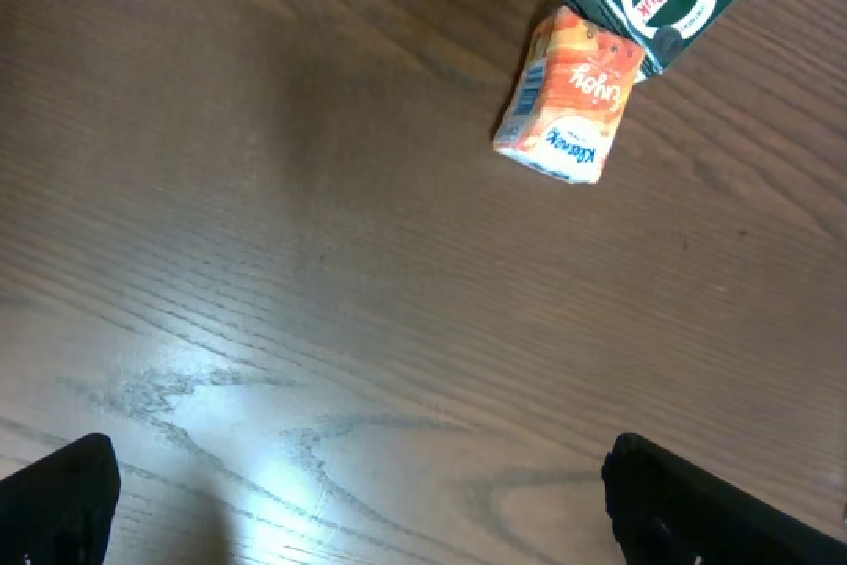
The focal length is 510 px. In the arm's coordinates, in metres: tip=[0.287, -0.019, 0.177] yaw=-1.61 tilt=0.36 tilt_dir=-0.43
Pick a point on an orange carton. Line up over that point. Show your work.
Orange carton: pixel (557, 132)
Spot straight below the gripper: (304, 305)
Error right in the picture ≈ 0.123 m
Error up in the picture ≈ 0.090 m
Picture right, in the arm's axes = (cos(yaw), sin(yaw)) = (cos(-1.61), sin(-1.61)) = (-0.039, -0.999)
Picture up, in the arm's axes = (-sin(yaw), cos(yaw)) = (0.999, -0.039)
Move = error right * picture right + error up * picture up = 0.123 * (-0.039, -0.999) + 0.090 * (0.999, -0.039) = (0.085, -0.126) m
Target = tip + move = (0.287, -0.019) + (0.085, -0.126) = (0.372, -0.145) m
Distance to move = sqrt(0.085^2 + (-0.126)^2) = 0.152 m
Already lined up (within 0.02 m)? 0.152 >= 0.02, so no
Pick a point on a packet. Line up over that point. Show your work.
Packet: pixel (664, 24)
Spot straight below the gripper: (304, 305)
Error right in the picture ≈ 0.179 m
Error up in the picture ≈ 0.145 m
Picture right, in the arm's axes = (cos(yaw), sin(yaw)) = (cos(-1.61), sin(-1.61)) = (-0.039, -0.999)
Picture up, in the arm's axes = (-sin(yaw), cos(yaw)) = (0.999, -0.039)
Move = error right * picture right + error up * picture up = 0.179 * (-0.039, -0.999) + 0.145 * (0.999, -0.039) = (0.138, -0.184) m
Target = tip + move = (0.287, -0.019) + (0.138, -0.184) = (0.425, -0.203) m
Distance to move = sqrt(0.138^2 + (-0.184)^2) = 0.230 m
Already lined up (within 0.02 m)? 0.230 >= 0.02, so no
